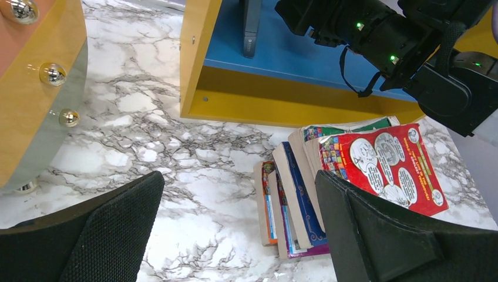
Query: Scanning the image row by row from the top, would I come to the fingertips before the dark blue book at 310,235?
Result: yes
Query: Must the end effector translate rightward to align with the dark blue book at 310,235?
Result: yes
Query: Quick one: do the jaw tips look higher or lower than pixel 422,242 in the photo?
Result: higher
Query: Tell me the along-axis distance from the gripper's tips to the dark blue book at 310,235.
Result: 35 millimeters
